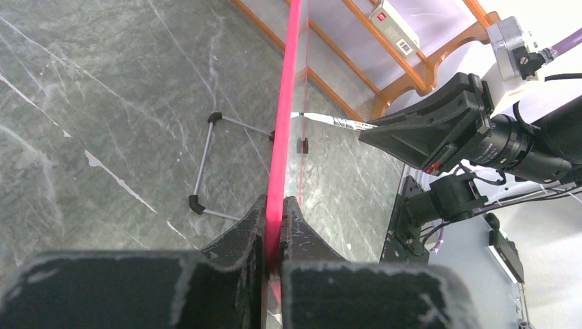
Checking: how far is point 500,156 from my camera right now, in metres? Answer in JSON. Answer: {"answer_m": 0.303}
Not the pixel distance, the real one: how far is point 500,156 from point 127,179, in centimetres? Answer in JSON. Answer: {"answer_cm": 39.9}
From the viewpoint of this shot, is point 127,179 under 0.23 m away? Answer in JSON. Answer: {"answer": false}
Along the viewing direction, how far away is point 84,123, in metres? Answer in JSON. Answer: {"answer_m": 0.321}
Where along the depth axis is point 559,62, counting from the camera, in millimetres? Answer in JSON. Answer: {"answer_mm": 611}
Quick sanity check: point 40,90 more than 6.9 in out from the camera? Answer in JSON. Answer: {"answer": true}
